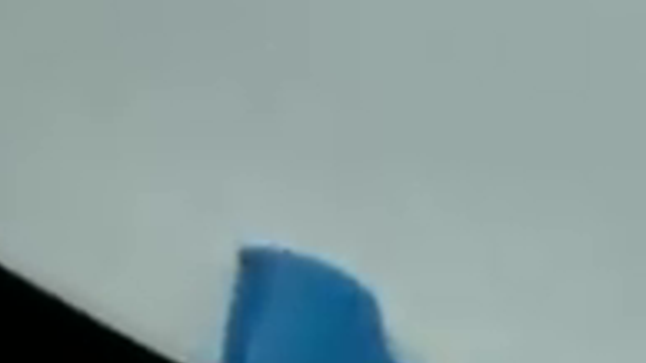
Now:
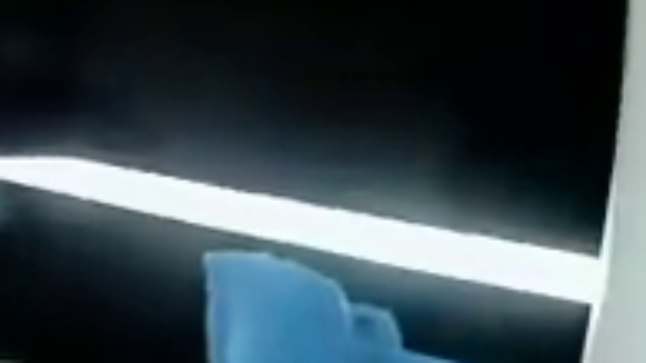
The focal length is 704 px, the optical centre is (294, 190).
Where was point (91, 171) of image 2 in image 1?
out of view
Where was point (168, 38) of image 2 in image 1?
out of view
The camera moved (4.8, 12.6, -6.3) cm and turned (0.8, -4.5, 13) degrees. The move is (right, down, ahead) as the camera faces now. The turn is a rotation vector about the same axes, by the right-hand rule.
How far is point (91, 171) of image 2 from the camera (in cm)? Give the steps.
Match in image 1: out of view, so can't triangulate
Depth ≈ 18.4 cm
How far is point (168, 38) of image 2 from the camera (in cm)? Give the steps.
Match in image 1: out of view, so can't triangulate
Depth ≈ 18.9 cm
